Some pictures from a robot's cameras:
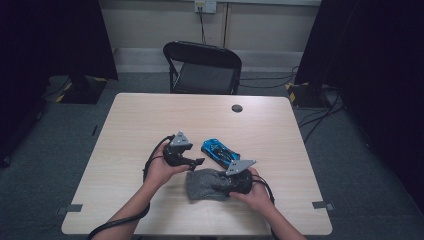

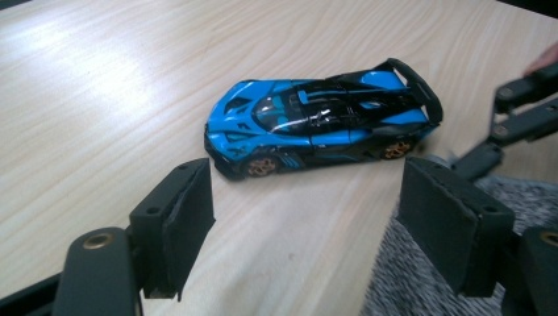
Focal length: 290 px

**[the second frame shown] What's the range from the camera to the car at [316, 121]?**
17.7 centimetres.

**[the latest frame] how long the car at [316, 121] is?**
15.3 centimetres.

